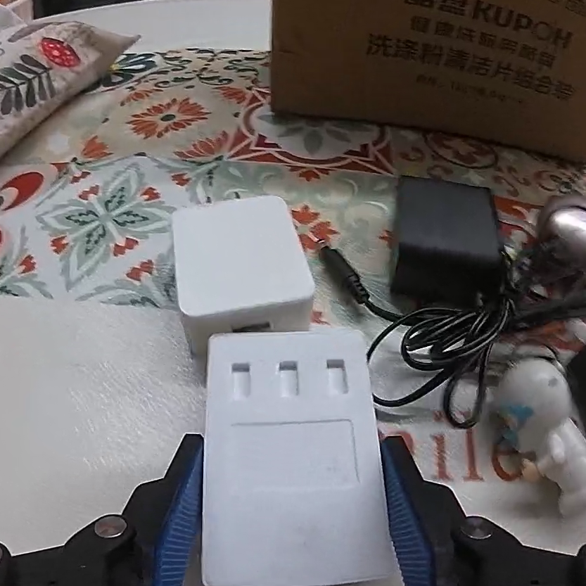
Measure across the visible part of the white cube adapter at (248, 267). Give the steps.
Actual size ≈ 4.3 cm
Opposite edges: (176, 286), (304, 253)
Size in pixels = √((304 - 176)² + (286 - 253)²) = 132 px
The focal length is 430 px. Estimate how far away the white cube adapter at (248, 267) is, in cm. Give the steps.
Distance from the camera = focal length × actual size / size in pixels = 430 × 4.3 / 132 = 14.0 cm
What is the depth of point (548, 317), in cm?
14.2
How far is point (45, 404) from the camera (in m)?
0.131
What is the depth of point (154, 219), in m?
0.183
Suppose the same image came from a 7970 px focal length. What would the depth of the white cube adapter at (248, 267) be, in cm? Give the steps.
Distance from the camera = focal length × actual size / size in pixels = 7970 × 4.3 / 132 = 259.6 cm
